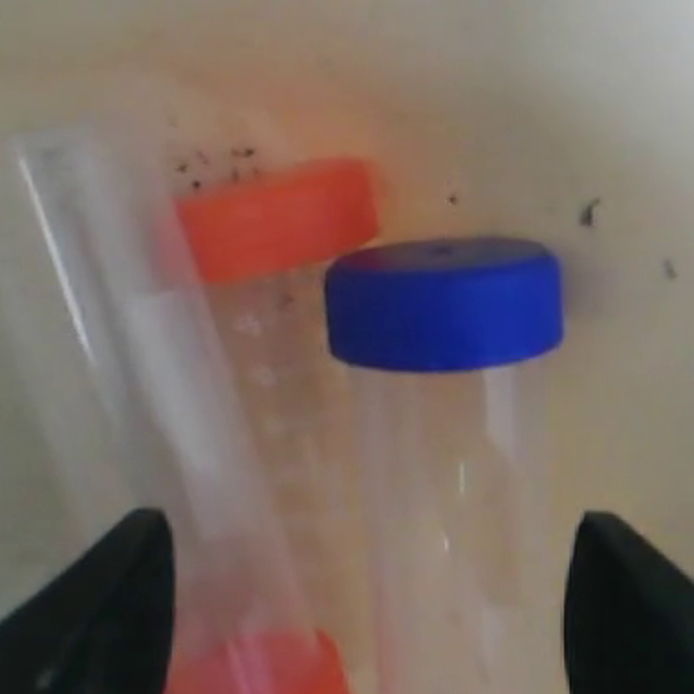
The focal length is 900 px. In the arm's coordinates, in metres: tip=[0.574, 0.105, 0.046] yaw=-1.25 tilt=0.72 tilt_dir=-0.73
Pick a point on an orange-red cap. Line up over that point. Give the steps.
Orange-red cap: pixel (299, 216)
Going straight down, the gripper lands at: (216, 512)
Gap right in the image ≈ 0.001 m
Gap up in the image ≈ 0.049 m
Image right, in the arm's axes = (cos(yaw), sin(yaw)) = (cos(-1.25), sin(-1.25)) = (0.315, -0.949)
Image up, in the arm's axes = (-sin(yaw), cos(yaw)) = (0.949, 0.315)
Move = gap right × image right + gap up × image up = 0.001 × (0.315, -0.949) + 0.049 × (0.949, 0.315) = (0.047, 0.014) m
Goal = tip + move = (0.574, 0.105) + (0.047, 0.014) = (0.621, 0.119) m
Distance to move = √(0.047² + 0.014²) = 0.049 m
Lined up before moving (within 0.02 m)? 0.049 ≥ 0.02, so no
